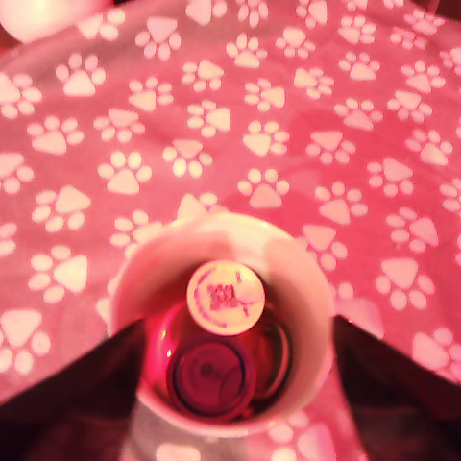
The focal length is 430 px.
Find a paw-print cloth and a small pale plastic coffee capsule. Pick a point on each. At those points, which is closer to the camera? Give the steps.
Paw-print cloth: at (356, 124), depth: about 31.5 cm
Small pale plastic coffee capsule: at (227, 298), depth: about 19.2 cm
Comparison: 19.2 < 31.5
Closer to the camera: small pale plastic coffee capsule
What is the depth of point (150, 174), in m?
0.276
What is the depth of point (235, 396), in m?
0.176
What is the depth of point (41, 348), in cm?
21.8
